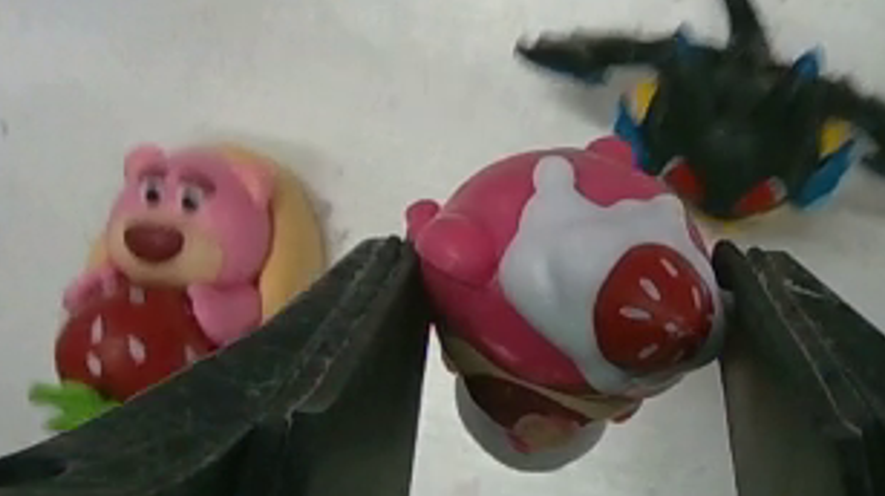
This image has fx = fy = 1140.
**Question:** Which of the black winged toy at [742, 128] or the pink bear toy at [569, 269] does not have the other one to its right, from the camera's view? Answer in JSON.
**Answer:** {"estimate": "the black winged toy"}

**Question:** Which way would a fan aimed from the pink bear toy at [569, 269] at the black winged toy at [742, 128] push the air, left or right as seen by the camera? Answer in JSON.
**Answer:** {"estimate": "right"}

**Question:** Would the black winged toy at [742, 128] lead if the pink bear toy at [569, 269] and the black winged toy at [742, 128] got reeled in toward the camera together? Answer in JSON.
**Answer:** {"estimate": "no"}

